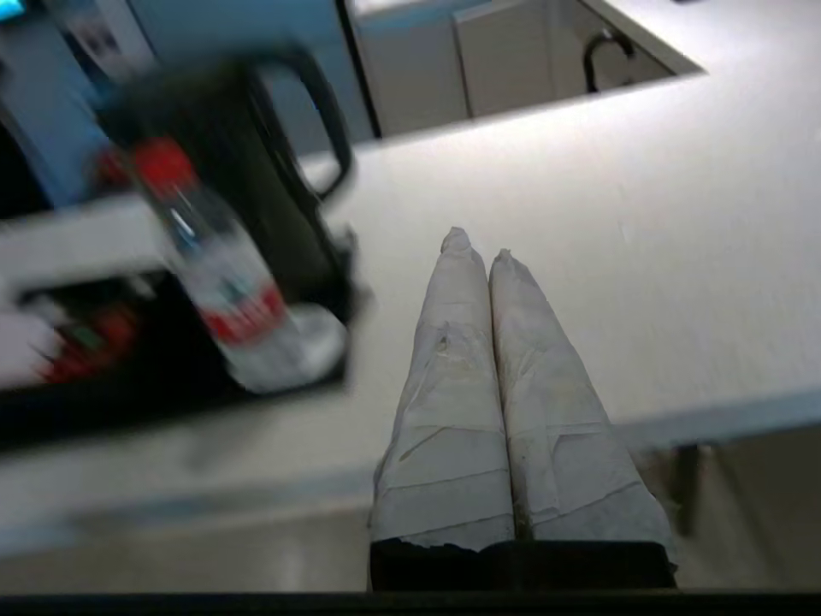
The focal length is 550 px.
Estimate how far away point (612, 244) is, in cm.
53.8
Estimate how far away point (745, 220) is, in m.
0.522
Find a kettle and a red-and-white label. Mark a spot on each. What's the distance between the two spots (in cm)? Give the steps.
Kettle: at (199, 103), depth ≈ 41.5 cm
Red-and-white label: at (241, 323), depth ≈ 42.5 cm
Difference across the image ≈ 17.0 cm
Depth difference = 42.5 − 41.5 = 1.0 cm
Straight-line distance = √(difference across the image² + depth difference²) = √(17.0² + 1.0²) = 17.0 cm
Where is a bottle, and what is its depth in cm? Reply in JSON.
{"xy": [279, 340], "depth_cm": 45.2}
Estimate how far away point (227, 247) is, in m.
0.401
